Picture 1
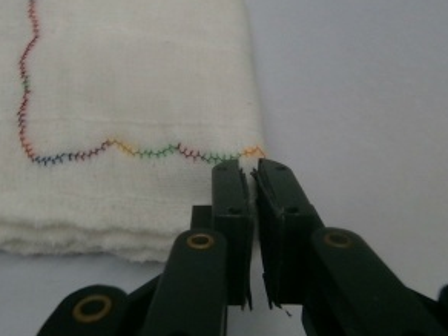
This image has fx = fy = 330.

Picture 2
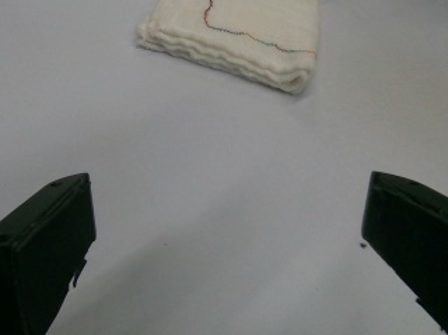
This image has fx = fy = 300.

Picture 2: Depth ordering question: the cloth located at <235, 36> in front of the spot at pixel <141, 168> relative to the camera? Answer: Nope.
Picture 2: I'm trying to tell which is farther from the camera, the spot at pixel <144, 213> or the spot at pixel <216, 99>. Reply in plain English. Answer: The spot at pixel <216, 99> sits farther back.
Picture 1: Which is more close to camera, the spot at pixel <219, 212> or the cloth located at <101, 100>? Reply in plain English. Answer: The nearer one is the spot at pixel <219, 212>.
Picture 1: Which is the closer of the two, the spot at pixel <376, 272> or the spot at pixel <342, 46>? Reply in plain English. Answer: I'd say the spot at pixel <376, 272>.
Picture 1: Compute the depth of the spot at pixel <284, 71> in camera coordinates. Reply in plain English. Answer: Somewhere near 6.6 inches.
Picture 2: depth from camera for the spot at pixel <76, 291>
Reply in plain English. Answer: 4.5 inches or so.
